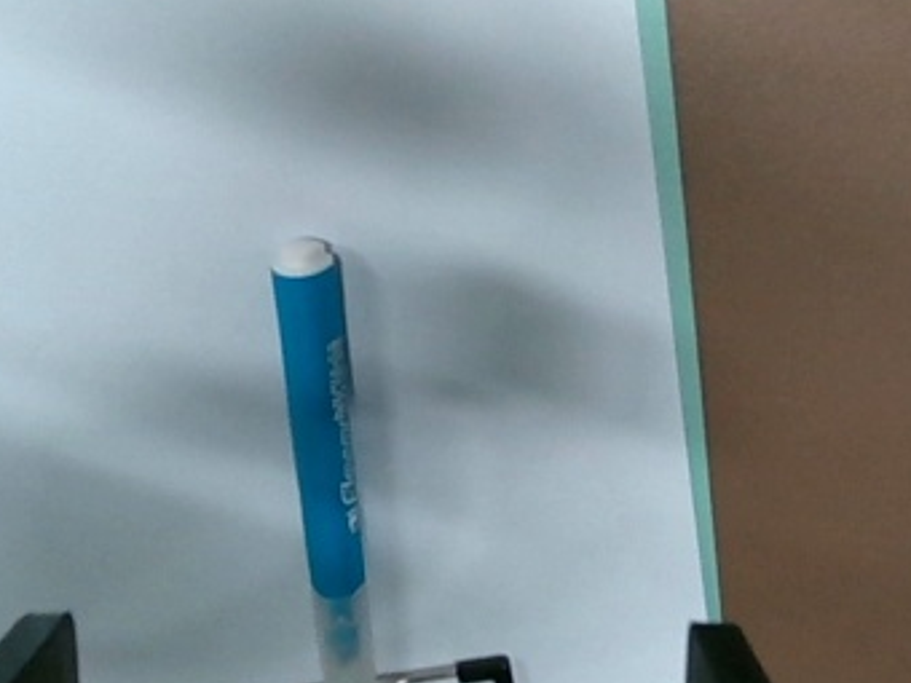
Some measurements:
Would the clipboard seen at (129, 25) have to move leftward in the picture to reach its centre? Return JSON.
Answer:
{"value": "no"}
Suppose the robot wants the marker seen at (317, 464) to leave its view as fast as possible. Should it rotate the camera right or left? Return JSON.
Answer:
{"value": "right"}
